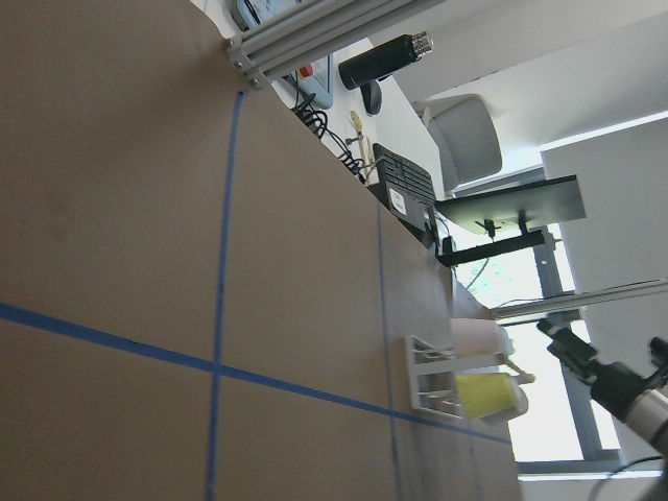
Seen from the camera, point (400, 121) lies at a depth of 154.3cm.
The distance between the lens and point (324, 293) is 69.4cm.
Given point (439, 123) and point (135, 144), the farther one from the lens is point (439, 123).
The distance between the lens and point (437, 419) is 95.3cm.
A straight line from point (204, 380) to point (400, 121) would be 125.3cm long.
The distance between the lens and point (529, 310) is 147.5cm.
